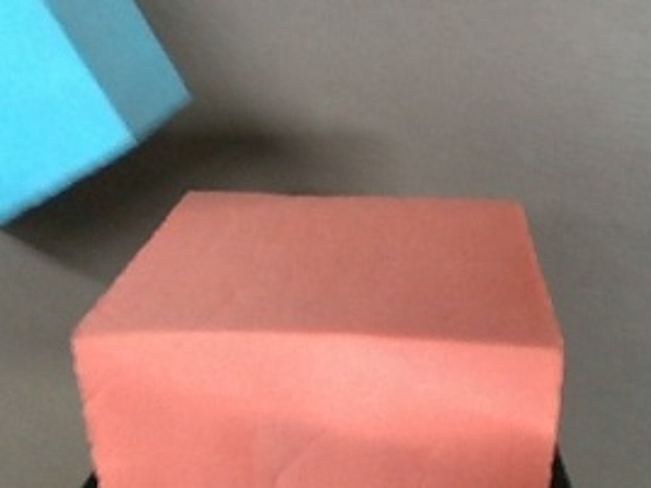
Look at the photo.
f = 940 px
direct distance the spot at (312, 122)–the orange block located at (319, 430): 10.8 centimeters.
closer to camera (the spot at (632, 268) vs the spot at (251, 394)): The spot at (251, 394).
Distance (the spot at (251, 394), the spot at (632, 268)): 13.4 centimeters.
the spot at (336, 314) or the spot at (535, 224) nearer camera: The spot at (336, 314).
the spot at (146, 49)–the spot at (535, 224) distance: 9.8 centimeters.
